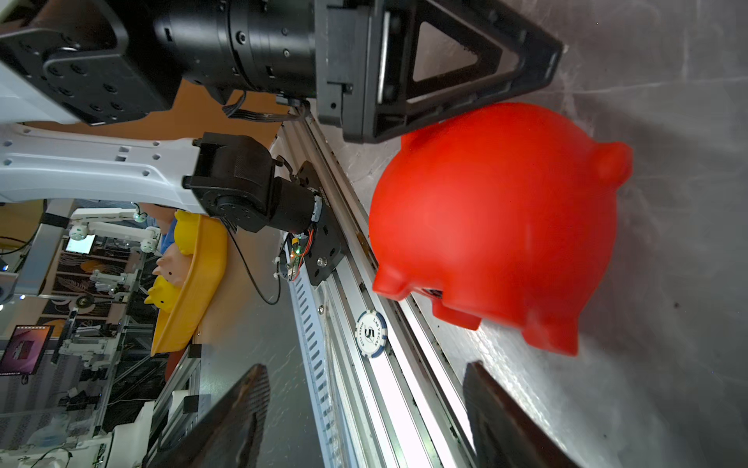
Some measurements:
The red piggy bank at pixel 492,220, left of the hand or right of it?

right

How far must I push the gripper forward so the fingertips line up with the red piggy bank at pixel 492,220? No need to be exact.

3 cm

